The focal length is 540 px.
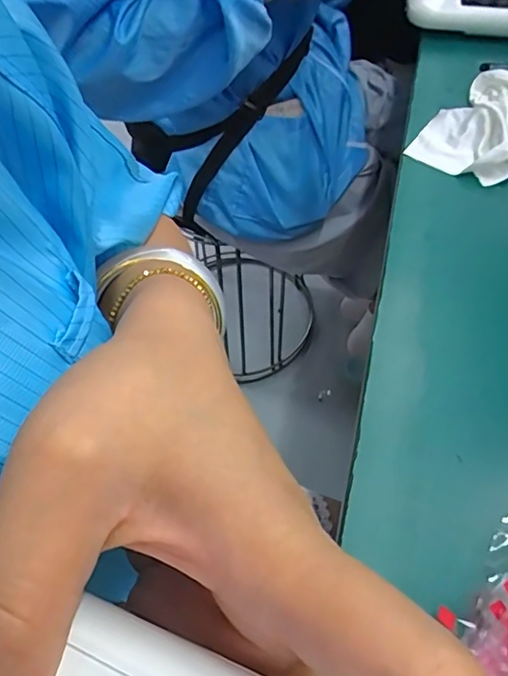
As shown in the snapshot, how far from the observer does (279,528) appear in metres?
0.106

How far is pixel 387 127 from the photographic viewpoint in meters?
0.735

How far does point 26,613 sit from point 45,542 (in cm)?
1.2

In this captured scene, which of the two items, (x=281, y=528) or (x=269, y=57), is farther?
(x=269, y=57)

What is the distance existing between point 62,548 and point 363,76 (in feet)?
2.723

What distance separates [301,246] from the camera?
0.797 meters

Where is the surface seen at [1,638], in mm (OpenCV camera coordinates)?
(-45, 53, 97)

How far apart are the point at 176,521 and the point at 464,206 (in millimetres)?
438

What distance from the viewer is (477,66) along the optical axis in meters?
0.553

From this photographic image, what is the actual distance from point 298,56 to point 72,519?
69.8 centimetres

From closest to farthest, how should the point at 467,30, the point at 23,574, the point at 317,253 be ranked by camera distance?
the point at 23,574 → the point at 467,30 → the point at 317,253

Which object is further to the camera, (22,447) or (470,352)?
(470,352)

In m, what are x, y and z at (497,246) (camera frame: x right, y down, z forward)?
(0.217, -0.082, 0.475)

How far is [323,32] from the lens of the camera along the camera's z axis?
71.5 cm

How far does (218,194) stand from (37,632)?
67.4cm

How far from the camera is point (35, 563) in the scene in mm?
100

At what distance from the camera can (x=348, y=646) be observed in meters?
0.090

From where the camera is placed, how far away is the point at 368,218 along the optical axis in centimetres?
79.8

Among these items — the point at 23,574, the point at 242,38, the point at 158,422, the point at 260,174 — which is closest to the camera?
the point at 23,574

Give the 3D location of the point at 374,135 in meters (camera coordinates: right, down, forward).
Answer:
(0.170, -0.286, 0.747)

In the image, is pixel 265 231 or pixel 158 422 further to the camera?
pixel 265 231

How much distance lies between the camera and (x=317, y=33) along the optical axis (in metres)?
0.712

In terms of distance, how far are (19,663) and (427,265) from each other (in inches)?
18.20
